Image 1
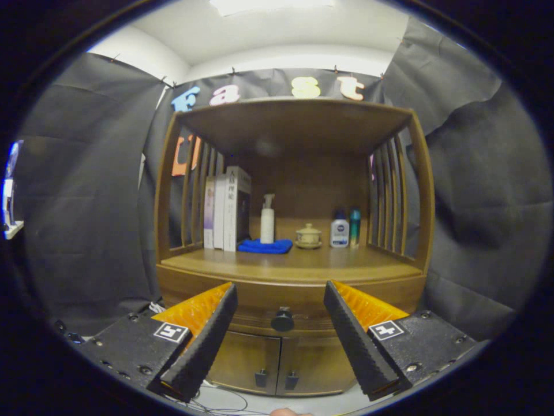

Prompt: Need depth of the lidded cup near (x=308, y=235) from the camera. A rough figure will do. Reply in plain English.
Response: Maybe 580 mm.

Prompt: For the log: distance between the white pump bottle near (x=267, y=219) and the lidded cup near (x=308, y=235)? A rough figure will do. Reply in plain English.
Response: Roughly 147 mm in a straight line.

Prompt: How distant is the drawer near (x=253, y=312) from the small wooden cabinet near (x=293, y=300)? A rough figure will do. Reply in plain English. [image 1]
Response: That's roughly 76 mm.

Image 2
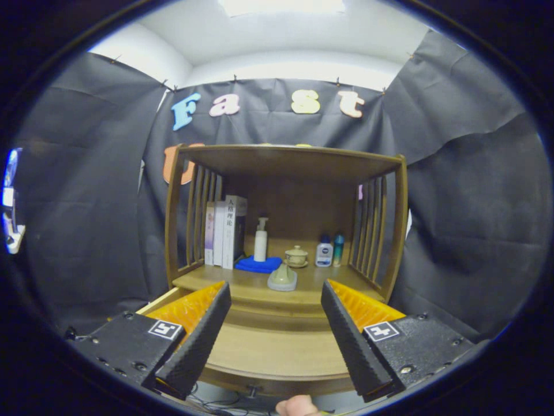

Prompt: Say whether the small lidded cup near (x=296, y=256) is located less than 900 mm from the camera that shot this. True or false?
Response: true

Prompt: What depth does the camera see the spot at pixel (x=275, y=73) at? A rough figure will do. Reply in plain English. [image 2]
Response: 998 mm or so.

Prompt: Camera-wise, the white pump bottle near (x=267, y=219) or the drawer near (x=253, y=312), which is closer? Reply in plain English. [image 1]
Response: The drawer, I think.

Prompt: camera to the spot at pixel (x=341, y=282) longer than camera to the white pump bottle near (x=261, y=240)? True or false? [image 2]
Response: false

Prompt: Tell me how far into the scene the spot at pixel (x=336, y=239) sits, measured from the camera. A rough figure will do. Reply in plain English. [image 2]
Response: The depth is 670 mm.

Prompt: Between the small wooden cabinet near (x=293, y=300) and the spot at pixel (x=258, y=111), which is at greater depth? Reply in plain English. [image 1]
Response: The farther one is the spot at pixel (x=258, y=111).

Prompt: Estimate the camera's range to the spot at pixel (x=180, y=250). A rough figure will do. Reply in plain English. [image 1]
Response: The spot at pixel (x=180, y=250) sits about 417 mm away.

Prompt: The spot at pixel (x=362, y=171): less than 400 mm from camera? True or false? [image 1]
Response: false

